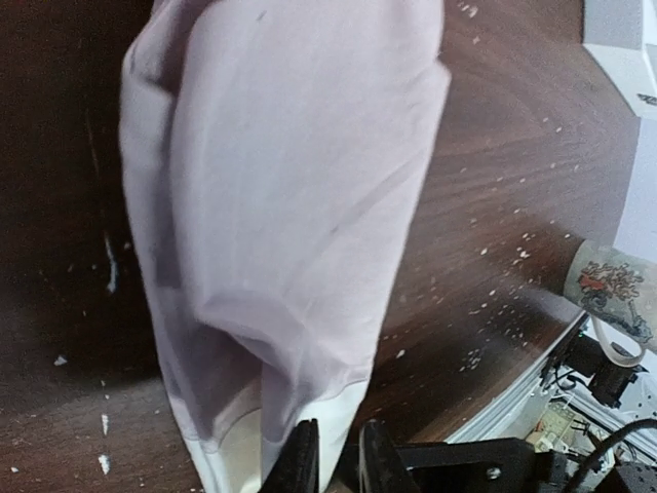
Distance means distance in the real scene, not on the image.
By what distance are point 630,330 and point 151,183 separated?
0.406 meters

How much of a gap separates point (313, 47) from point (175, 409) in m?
0.119

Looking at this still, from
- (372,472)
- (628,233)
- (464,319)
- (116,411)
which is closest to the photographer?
(372,472)

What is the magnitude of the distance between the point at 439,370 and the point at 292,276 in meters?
0.142

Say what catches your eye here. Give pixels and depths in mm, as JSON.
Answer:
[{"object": "mug", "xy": [606, 289], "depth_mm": 284}, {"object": "pink fabric", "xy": [278, 185], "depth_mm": 93}]

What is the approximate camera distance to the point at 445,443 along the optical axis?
139mm

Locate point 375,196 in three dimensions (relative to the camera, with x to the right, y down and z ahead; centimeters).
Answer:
(1.2, -2.0, 11.4)

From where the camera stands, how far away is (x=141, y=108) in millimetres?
63

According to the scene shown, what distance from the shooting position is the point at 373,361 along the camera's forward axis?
15.6cm

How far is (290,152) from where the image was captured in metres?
0.091

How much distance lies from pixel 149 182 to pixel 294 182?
40 mm

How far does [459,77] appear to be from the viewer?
12.0 centimetres

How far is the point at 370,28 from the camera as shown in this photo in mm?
87

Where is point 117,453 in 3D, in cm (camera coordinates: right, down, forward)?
(-8.0, 7.1, 9.4)

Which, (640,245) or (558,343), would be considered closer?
(558,343)

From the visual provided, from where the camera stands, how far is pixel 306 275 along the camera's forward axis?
11.0 cm

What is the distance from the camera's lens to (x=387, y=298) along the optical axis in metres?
0.136

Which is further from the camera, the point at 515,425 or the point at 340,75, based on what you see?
the point at 515,425
